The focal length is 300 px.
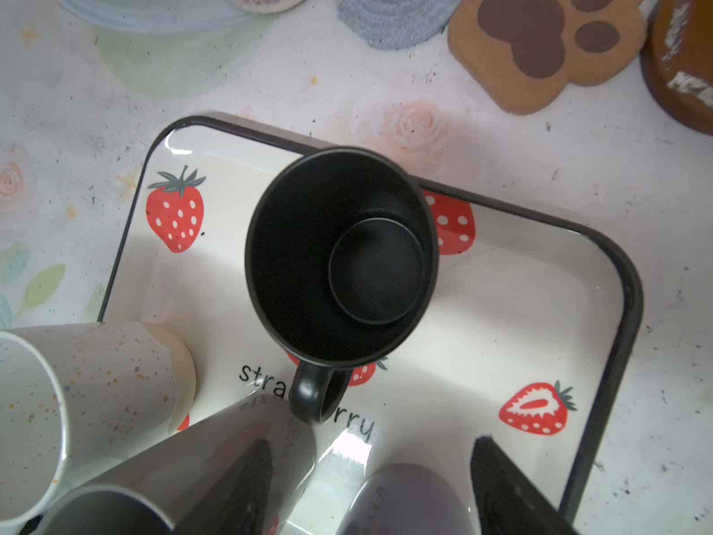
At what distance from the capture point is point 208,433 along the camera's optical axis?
6.45 inches

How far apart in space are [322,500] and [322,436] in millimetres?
42

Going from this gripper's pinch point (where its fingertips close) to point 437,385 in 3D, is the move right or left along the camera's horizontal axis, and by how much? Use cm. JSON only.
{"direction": "right", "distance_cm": 5.1}

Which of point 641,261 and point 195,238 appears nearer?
point 641,261

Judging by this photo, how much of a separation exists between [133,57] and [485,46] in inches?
11.55

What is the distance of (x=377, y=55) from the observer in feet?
0.754

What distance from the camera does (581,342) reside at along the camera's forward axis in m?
0.176

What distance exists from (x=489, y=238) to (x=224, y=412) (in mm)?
202

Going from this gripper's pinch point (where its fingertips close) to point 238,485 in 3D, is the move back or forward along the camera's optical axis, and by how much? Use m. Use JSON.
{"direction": "back", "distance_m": 0.020}

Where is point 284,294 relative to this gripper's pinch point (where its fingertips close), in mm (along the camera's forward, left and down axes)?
(55, 38, -42)

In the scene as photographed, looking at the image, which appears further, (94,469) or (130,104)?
(130,104)

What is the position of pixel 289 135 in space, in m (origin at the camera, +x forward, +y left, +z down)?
(0.241, 0.051, -0.095)

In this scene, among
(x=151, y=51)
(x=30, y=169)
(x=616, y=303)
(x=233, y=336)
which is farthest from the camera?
(x=30, y=169)

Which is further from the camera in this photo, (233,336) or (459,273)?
(233,336)

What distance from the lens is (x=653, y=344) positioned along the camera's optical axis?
17.2 cm

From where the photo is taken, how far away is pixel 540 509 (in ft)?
0.197

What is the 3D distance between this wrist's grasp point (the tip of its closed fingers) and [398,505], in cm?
9.1

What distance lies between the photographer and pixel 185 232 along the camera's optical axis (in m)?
0.251

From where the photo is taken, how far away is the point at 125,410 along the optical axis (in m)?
0.170

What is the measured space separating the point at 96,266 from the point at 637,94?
426 mm

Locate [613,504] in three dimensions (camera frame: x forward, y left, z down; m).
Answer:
(0.169, -0.159, 0.136)

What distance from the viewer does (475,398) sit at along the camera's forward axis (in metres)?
0.190

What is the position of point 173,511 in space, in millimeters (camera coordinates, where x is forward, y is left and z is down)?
(113, 69, 86)

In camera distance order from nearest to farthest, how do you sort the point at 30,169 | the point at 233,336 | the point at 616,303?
the point at 616,303 → the point at 233,336 → the point at 30,169

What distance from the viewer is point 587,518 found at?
0.563 ft

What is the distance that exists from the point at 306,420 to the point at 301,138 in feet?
0.618

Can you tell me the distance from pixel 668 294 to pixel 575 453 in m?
0.107
